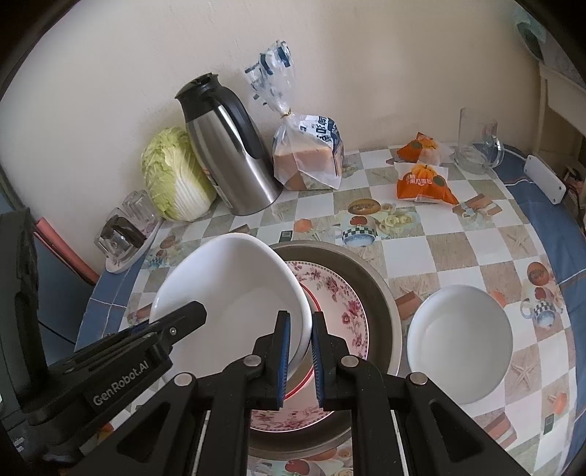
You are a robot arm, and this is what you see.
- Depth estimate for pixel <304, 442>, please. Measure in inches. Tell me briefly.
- That's 5.4 inches.
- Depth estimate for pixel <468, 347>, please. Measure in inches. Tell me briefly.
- It's roughly 6.7 inches from the lens.
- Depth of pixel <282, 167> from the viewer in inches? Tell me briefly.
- Roughly 14.4 inches.
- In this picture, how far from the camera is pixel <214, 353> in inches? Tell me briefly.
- Its depth is about 6.2 inches.
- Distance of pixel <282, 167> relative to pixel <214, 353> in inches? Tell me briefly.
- About 12.4 inches, straight-line.
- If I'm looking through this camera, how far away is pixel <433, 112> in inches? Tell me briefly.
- The depth is 13.7 inches.
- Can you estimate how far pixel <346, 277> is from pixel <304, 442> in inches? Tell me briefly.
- Around 6.3 inches, point to point.
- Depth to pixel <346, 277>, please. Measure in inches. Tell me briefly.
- Estimated at 8.7 inches.
